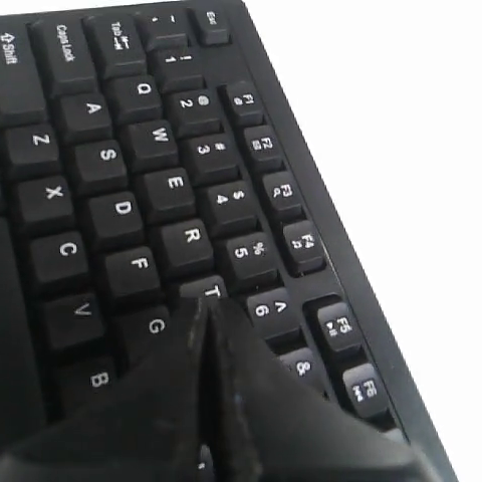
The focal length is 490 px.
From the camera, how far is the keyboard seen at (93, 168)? Roughly 158 mm from the viewpoint.
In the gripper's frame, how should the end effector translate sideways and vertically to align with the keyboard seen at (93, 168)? It's 35 mm to the left and 34 mm up.
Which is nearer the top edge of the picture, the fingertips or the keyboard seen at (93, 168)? The keyboard seen at (93, 168) is closer to the top edge than the fingertips.
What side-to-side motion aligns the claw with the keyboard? Estimate: 35 mm to the left.
